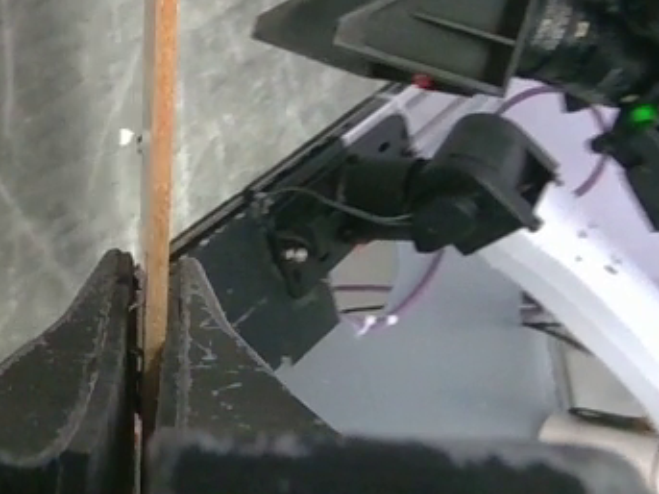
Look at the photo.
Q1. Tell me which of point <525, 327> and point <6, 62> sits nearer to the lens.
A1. Point <6, 62>.

